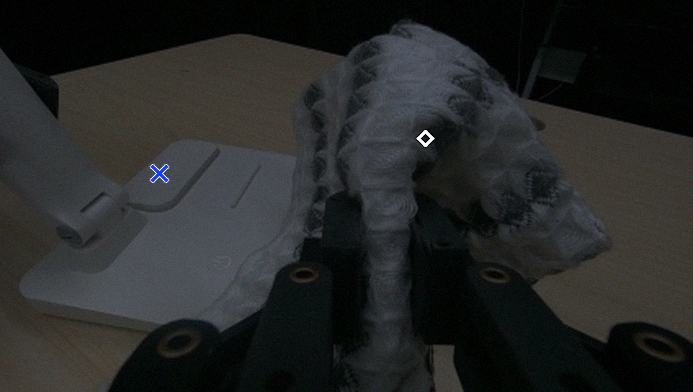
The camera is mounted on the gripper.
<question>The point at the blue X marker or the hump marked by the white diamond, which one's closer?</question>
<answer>the hump marked by the white diamond</answer>
